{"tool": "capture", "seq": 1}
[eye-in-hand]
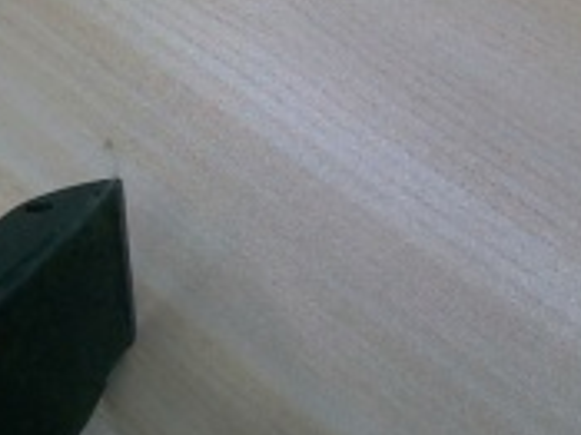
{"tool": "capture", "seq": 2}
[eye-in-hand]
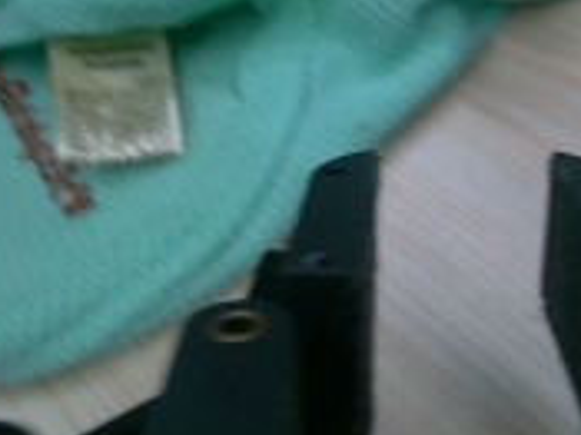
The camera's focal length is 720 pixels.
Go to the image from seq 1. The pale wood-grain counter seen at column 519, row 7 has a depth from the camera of 5 inches.
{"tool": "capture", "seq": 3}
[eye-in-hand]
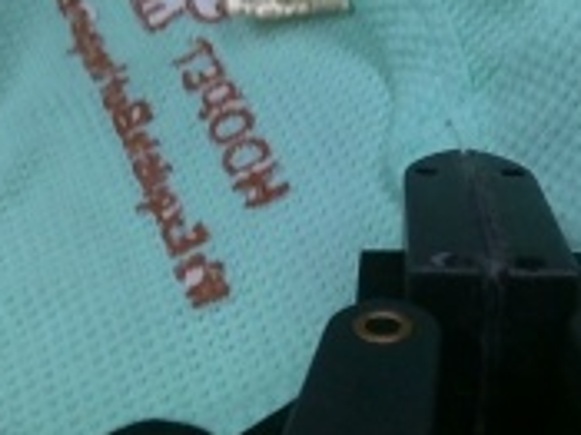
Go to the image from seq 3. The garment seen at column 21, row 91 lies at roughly 6 inches from the camera.
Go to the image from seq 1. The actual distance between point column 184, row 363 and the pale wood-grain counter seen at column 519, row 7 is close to 3 inches.
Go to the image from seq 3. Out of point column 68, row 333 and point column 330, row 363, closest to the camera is point column 330, row 363.
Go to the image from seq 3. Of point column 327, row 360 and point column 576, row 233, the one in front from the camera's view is point column 327, row 360.
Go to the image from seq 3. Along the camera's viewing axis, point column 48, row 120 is 6 inches out.
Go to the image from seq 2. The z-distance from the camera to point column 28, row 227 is 7 inches.
